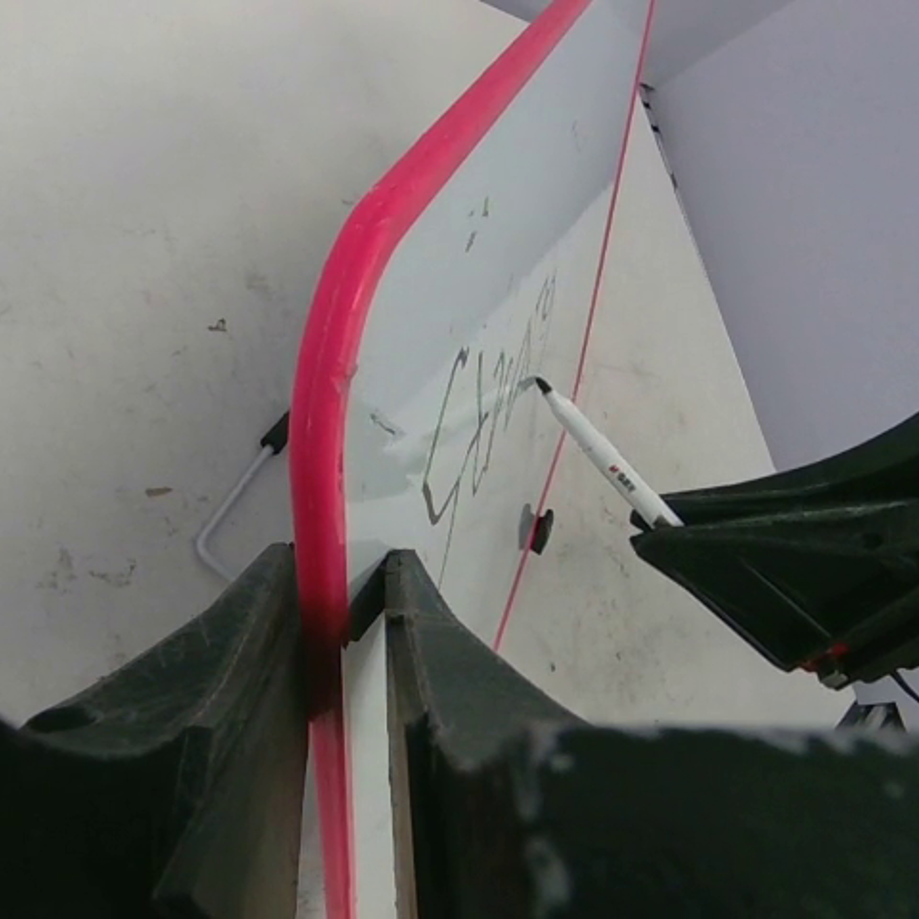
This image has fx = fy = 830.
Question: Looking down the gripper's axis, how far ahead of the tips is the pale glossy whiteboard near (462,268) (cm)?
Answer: 3.7

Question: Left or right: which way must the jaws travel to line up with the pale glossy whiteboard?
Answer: right

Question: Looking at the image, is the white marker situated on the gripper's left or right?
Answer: right

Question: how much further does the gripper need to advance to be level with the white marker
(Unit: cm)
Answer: 11.4

